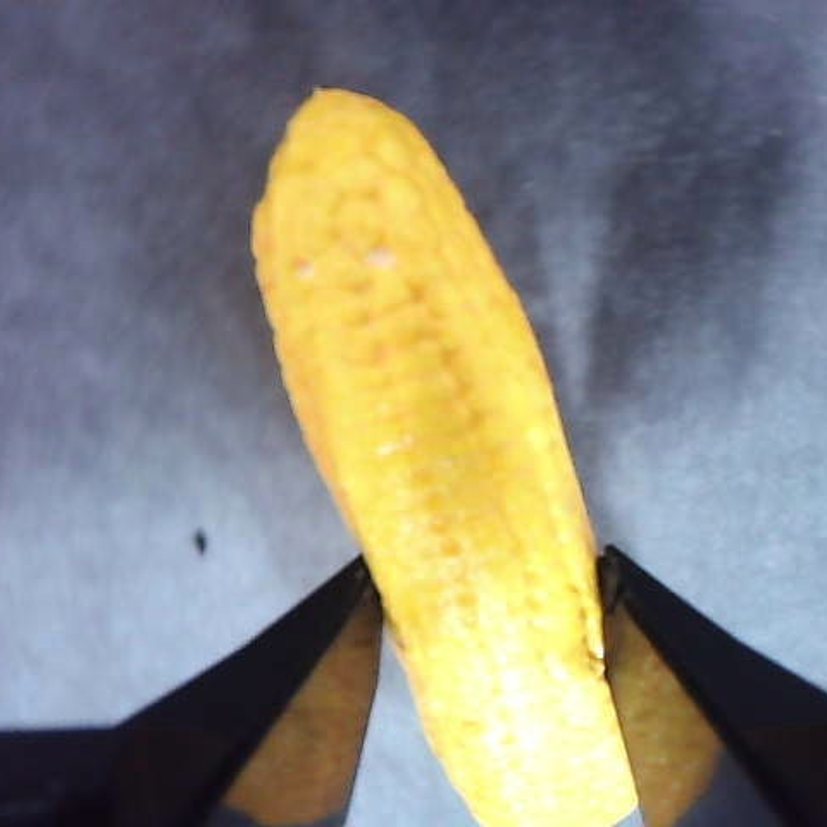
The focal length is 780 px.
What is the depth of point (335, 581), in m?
0.115
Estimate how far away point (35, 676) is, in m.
0.152
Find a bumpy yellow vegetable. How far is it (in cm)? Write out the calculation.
Location: (416, 378)
Edge pixels: (338, 502), (559, 424)
Apparent span = √((559 − 338)² + (502 − 424)²) = 234 px
Real span ≈ 3.4 cm
Distance from the camera = focal length × real span / apparent span = 780 × 3.4 / 234 = 11.3 cm
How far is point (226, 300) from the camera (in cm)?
13.2
